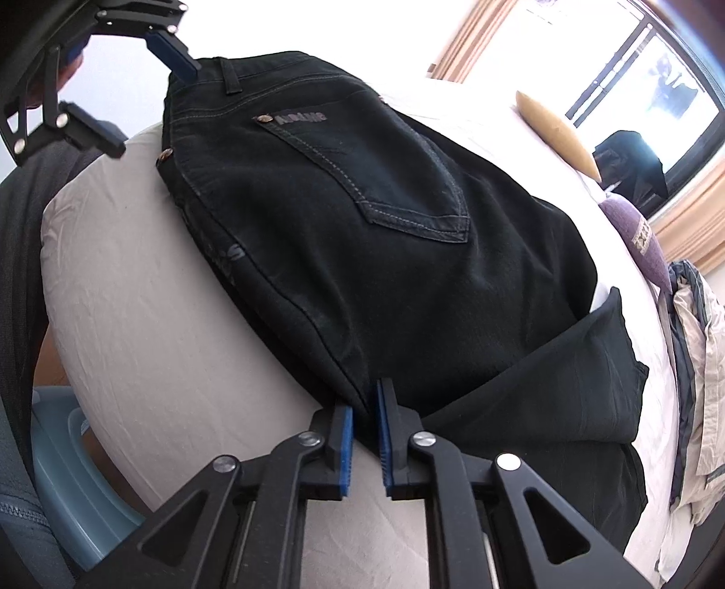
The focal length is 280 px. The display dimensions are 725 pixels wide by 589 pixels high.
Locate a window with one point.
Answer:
[656,76]

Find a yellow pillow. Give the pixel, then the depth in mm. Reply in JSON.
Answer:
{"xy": [552, 127], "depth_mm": 608}

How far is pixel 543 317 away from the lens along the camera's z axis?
0.610ft

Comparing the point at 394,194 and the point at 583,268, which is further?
the point at 583,268

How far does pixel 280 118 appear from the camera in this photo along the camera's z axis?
6.68 inches

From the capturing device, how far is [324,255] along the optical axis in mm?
129

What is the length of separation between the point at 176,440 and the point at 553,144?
110.4 cm

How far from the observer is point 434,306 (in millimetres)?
147

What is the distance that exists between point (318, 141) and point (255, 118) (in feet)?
0.21

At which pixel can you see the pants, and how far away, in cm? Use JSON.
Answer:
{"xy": [362, 236], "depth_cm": 14.0}

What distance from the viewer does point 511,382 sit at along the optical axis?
0.475 feet

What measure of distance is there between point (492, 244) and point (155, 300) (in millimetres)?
210

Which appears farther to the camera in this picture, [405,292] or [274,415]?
[405,292]

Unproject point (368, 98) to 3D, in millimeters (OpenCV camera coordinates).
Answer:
(5, -191, 195)

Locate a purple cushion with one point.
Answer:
[635,236]

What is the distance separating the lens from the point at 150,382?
0.09 m

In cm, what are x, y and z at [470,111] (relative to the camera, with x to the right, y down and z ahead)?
(18.4, -34.8, 36.1)

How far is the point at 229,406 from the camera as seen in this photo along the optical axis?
97mm

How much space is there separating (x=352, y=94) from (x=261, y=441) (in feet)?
0.90

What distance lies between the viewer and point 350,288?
0.13 m

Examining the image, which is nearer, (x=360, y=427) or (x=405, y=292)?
(x=360, y=427)
